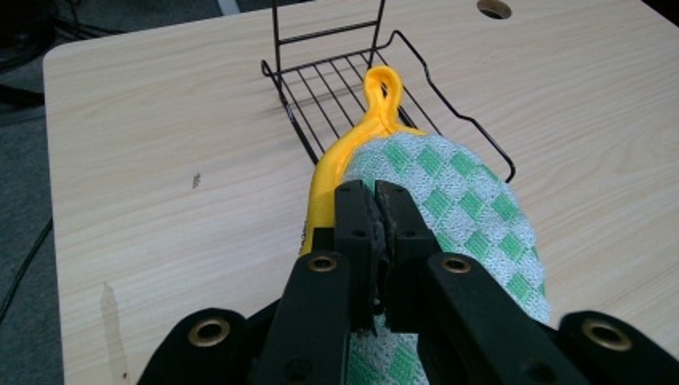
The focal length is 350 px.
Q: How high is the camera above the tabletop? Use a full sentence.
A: The camera is 26.7 centimeters above the tabletop.
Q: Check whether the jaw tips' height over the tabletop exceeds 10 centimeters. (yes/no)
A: yes
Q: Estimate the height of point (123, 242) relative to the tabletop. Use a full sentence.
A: Point (123, 242) is 0.0 centimeters above the tabletop.
